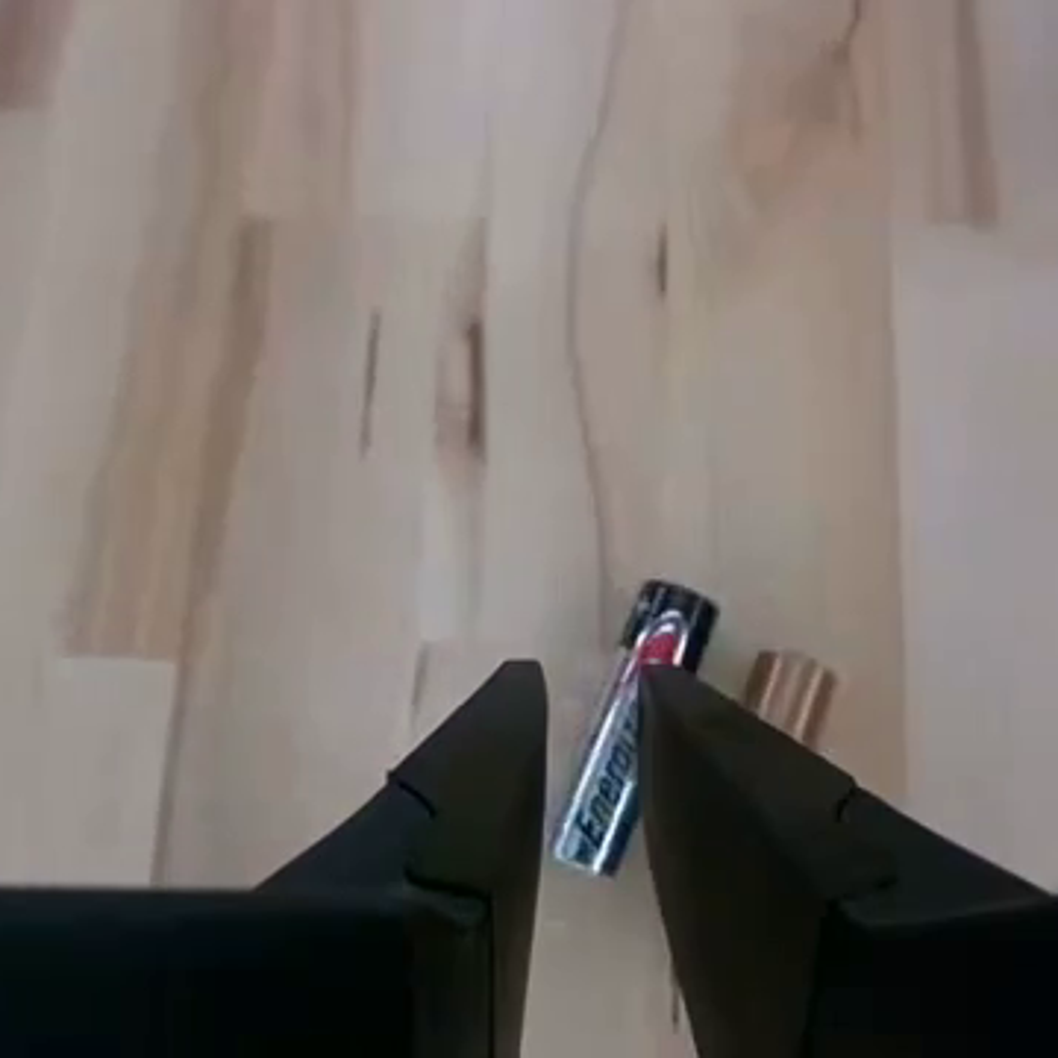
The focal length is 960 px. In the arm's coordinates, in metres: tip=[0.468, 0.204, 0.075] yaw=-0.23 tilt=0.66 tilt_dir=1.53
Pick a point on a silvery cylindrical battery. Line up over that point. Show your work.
Silvery cylindrical battery: pixel (668, 621)
Going straight down, the gripper lands at: (613, 743)
Error right in the picture ~ 0.010 m
Error up in the picture ~ 0.020 m
Picture right, in the arm's axes = (cos(yaw), sin(yaw)) = (cos(-0.23), sin(-0.23)) = (0.974, -0.228)
Picture up, in the arm's axes = (-sin(yaw), cos(yaw)) = (0.228, 0.974)
Move = error right * picture right + error up * picture up = 0.010 * (0.974, -0.228) + 0.020 * (0.228, 0.974) = (0.014, 0.017) m
Target = tip + move = (0.468, 0.204) + (0.014, 0.017) = (0.482, 0.221) m
Distance to move = sqrt(0.014**2 + 0.017**2) = 0.022 m
Already lined up (within 0.02 m)? 0.022 >= 0.02, so no
